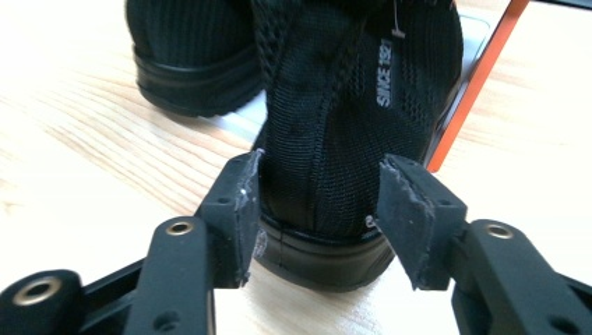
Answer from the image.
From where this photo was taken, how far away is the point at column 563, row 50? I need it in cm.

Depth: 28.7 cm.

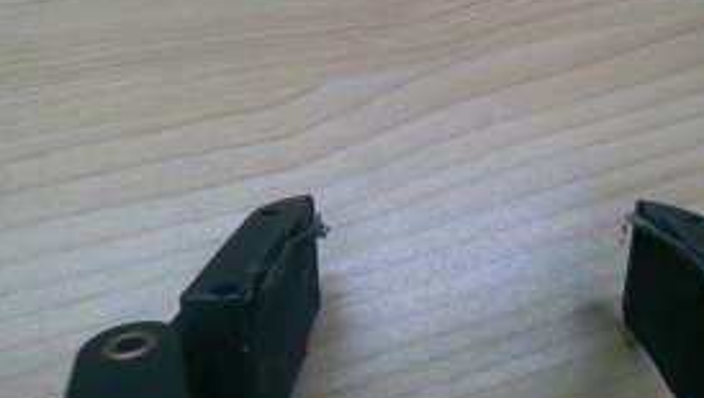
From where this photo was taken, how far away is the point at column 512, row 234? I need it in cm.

Depth: 15.4 cm.

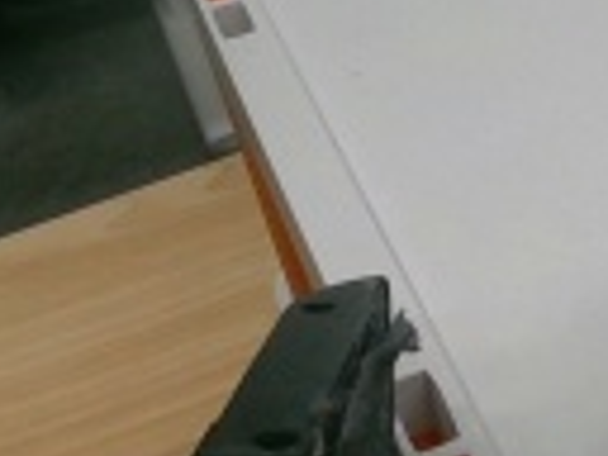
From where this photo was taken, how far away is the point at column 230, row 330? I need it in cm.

Depth: 43.5 cm.

